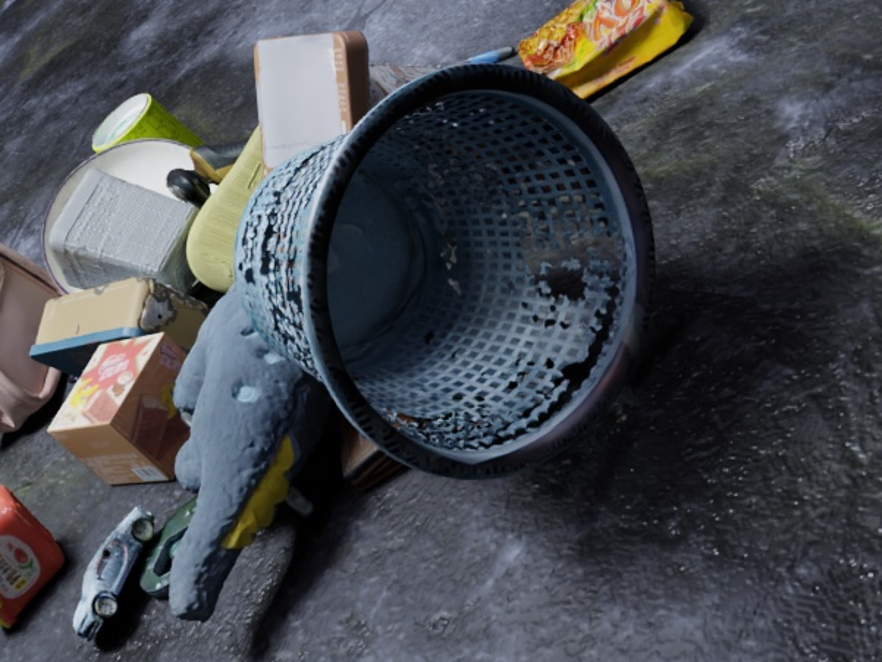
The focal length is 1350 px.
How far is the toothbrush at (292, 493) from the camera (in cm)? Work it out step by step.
Opposite edges: (184, 414), (309, 516)
Real size across the line of sight ≈ 11.7 cm
Apparent size = sqrt((309 - 184)^2 + (516 - 414)^2) = 161 px
Depth = focal length * real size / apparent size = 1350 * 11.7 / 161 = 98.1 cm
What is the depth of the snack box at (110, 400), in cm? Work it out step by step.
Opposite edges: (119, 340), (119, 485)
Real size across the line of sight ≈ 11.9 cm
Apparent size = 485 - 340 = 145 px
Depth = focal length * real size / apparent size = 1350 * 11.9 / 145 = 110.8 cm
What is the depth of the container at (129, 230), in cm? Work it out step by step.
Opposite edges: (47, 230), (187, 230)
Real size across the line of sight ≈ 12.7 cm
Apparent size = 187 - 47 = 140 px
Depth = focal length * real size / apparent size = 1350 * 12.7 / 140 = 122.5 cm
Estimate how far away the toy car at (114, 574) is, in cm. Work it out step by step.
Opposite edges: (142, 507), (78, 637)
Real size across the line of sight ≈ 10.6 cm
Apparent size = sqrt((142 - 78)^2 + (637 - 507)^2) = 145 px
Depth = focal length * real size / apparent size = 1350 * 10.6 / 145 = 98.7 cm
